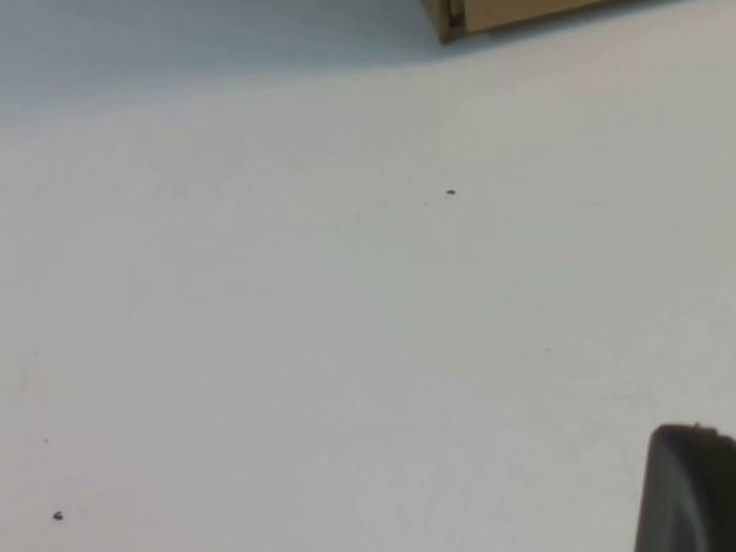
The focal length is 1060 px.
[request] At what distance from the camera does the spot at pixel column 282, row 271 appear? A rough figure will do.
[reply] About 14 inches.
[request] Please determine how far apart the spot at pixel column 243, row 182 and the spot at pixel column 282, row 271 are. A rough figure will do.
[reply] Approximately 2 inches.
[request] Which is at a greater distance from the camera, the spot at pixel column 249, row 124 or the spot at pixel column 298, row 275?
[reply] The spot at pixel column 249, row 124 is farther.
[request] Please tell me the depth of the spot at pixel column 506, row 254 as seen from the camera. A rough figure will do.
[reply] It's 14 inches away.
